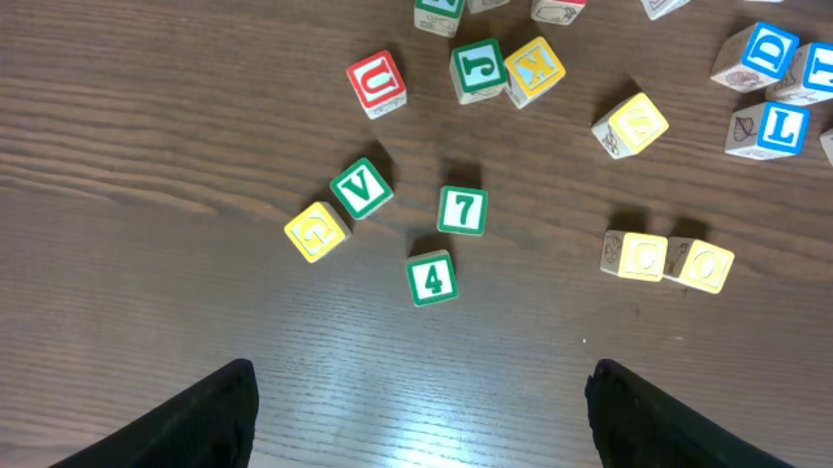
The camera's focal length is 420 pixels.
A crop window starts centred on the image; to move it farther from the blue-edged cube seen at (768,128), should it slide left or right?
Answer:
Left.
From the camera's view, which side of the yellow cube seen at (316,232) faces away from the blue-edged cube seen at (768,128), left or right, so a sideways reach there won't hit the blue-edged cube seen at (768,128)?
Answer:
Left.
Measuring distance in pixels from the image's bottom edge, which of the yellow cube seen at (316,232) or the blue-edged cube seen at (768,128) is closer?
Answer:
The yellow cube.
